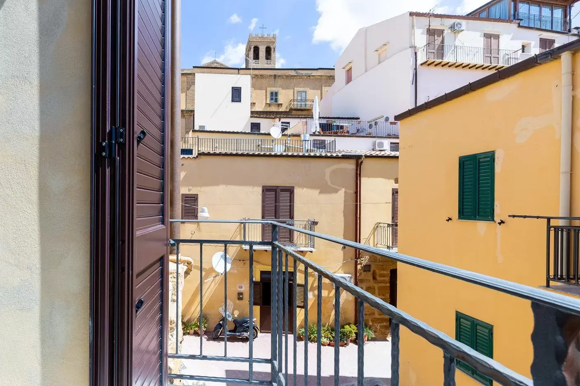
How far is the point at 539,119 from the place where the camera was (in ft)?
15.2

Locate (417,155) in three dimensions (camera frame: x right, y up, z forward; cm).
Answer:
(260, 77, 699)

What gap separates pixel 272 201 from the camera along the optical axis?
10997 millimetres

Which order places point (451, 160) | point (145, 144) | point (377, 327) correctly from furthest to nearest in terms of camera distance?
point (377, 327) > point (451, 160) > point (145, 144)

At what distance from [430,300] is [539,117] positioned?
3.58 m

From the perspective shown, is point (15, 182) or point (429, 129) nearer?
point (15, 182)

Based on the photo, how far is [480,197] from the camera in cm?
554

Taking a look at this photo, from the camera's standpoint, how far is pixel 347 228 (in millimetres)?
11218

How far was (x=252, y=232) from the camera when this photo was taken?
1095cm

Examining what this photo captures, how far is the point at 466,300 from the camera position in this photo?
18.2ft

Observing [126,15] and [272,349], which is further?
[272,349]

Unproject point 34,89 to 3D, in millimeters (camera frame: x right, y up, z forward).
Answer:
(-863, 350, 1179)

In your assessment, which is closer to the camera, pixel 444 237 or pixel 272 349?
pixel 272 349

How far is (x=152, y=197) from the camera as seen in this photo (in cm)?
158

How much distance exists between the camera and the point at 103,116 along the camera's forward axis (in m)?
1.17

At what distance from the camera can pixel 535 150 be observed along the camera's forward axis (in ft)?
15.4

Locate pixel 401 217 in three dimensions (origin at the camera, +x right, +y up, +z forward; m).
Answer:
(2.46, -0.54, 7.59)

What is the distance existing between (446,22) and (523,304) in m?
15.2

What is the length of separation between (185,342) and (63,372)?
9636mm

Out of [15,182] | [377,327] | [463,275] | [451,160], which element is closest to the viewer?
[463,275]

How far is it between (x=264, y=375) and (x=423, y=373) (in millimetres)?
3493

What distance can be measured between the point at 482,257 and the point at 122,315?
566cm

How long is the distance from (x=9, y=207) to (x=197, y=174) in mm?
9724
